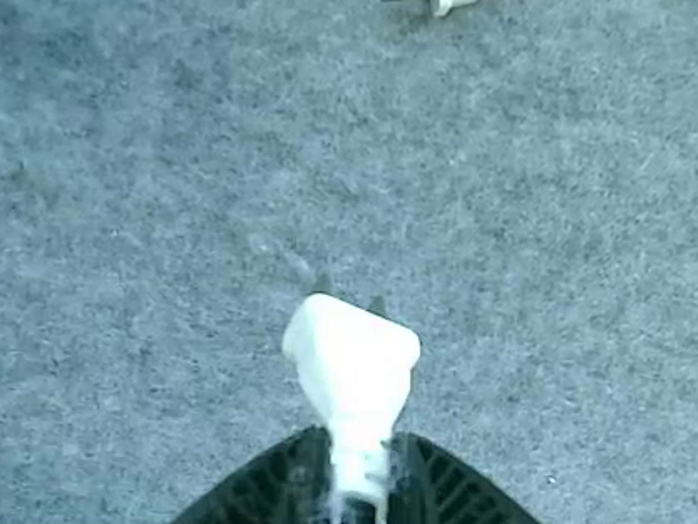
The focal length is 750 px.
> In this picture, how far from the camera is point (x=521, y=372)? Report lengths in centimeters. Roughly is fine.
24
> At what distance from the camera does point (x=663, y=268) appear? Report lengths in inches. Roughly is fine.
9
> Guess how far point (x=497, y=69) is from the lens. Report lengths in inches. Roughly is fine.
9
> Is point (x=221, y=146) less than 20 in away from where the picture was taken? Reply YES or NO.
YES
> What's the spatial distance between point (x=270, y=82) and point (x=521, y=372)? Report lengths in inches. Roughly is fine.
5
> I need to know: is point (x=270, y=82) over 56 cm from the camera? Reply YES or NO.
NO
